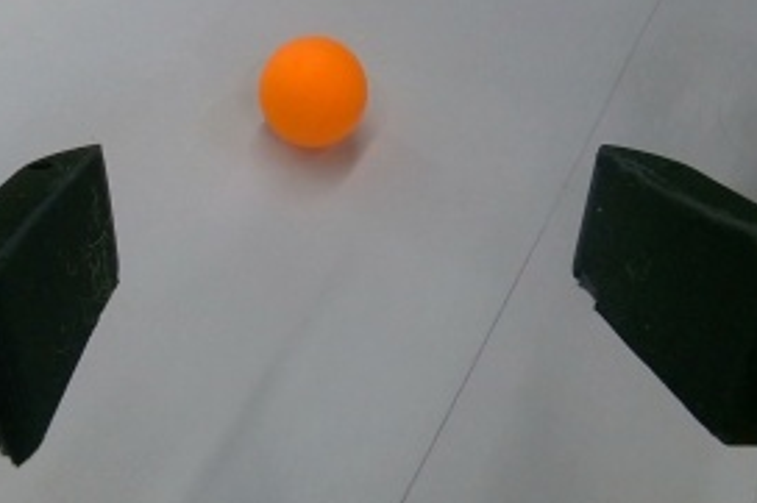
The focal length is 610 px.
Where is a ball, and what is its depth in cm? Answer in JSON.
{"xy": [313, 93], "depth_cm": 20.6}
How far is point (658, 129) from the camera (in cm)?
26.2
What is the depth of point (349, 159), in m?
0.236
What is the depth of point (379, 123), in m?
0.247
